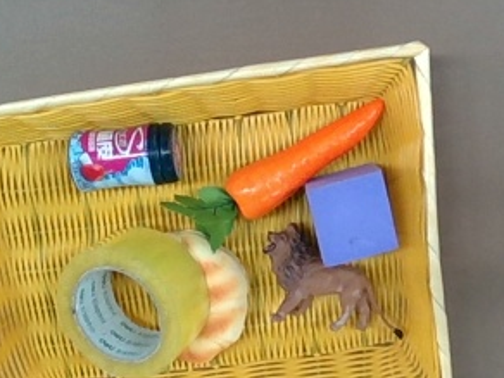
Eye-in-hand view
Q: teleop here, will the purple block at (349, 201) fit between the pads at 34 mm open? Answer yes or no.
A: No.
Q: Could a parallel gripper set to 80 mm close around the tape at (123, 347)? Answer yes or no.
A: No.
Q: From where this photo was taken, how far away is the lion figurine at (299, 270) in mm?
A: 545 mm.
